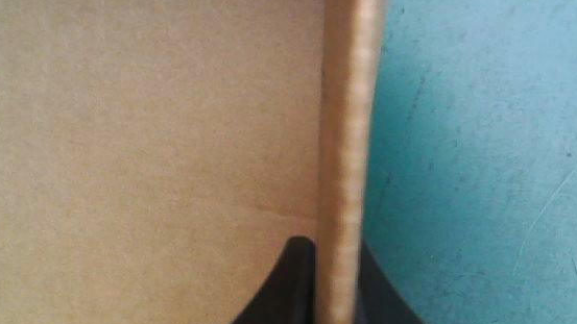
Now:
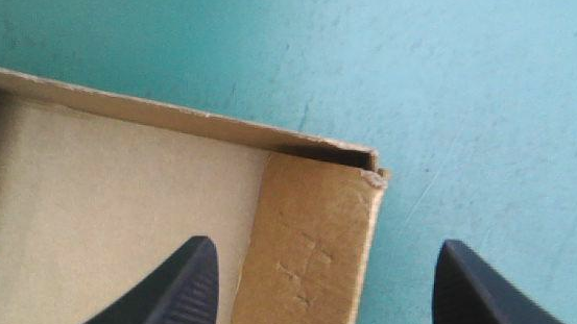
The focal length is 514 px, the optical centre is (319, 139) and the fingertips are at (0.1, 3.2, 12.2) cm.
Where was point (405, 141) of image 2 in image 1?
[542, 119]
